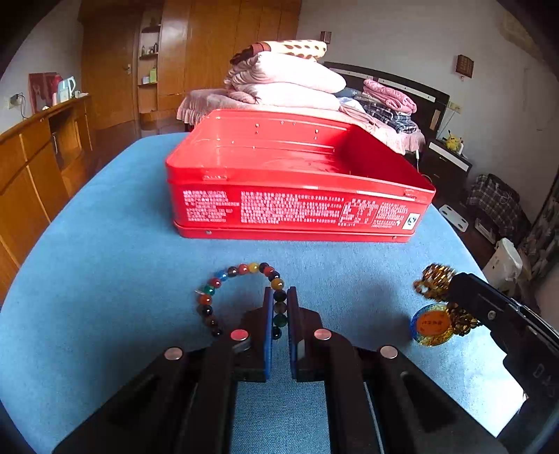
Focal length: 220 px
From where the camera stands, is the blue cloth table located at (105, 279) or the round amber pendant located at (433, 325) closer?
round amber pendant
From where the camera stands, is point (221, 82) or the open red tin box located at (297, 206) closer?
open red tin box located at (297, 206)
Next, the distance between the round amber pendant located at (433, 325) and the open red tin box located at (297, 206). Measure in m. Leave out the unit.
0.133
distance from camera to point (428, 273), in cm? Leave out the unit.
12.4
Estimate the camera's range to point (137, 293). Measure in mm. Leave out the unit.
130
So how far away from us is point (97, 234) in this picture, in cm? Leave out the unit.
16.2
